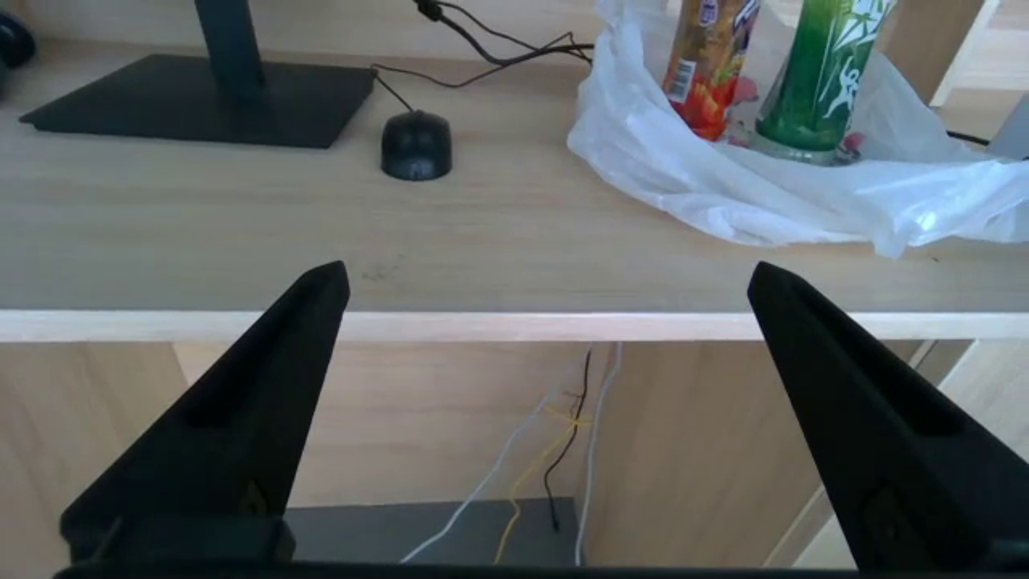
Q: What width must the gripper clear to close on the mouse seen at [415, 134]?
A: 4.8 centimeters
